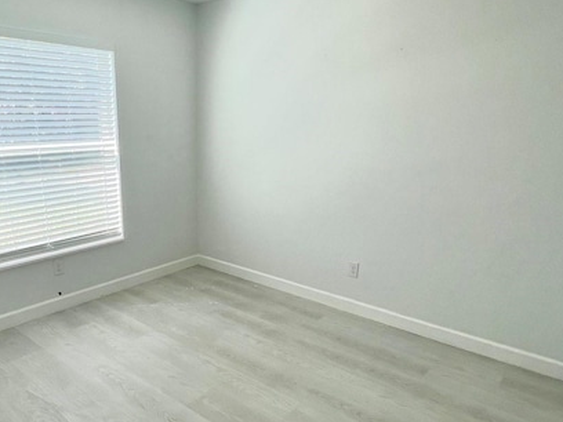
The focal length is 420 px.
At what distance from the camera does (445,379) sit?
2437 mm

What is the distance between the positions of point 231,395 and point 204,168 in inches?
89.8

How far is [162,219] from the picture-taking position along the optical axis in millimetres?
3663

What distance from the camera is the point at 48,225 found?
110 inches

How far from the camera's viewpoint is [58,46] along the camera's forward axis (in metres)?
2.71

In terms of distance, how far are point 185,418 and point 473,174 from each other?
2.13 metres

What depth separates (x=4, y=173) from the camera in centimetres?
250

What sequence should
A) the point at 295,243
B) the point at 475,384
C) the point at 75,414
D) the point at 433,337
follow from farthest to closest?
the point at 295,243 → the point at 433,337 → the point at 475,384 → the point at 75,414

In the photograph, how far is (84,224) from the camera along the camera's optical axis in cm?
304

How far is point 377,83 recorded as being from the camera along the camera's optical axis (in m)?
2.90

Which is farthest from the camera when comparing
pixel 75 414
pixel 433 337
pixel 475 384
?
pixel 433 337

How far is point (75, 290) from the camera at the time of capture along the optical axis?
9.88ft

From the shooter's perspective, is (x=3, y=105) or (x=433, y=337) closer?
(x=3, y=105)

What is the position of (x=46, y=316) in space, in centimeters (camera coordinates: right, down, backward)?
(-171, 77, -280)

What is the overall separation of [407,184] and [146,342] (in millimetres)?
1995

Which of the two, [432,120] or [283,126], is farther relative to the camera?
[283,126]

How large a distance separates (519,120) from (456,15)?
697 mm

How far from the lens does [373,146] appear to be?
297 cm

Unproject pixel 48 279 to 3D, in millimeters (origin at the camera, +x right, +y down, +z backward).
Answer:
(-1701, 500, -2832)

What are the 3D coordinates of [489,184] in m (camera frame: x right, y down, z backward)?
(1.19, -0.15, -2.61)

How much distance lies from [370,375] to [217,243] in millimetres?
2002

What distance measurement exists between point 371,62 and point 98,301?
2.64m

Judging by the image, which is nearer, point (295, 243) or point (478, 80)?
point (478, 80)
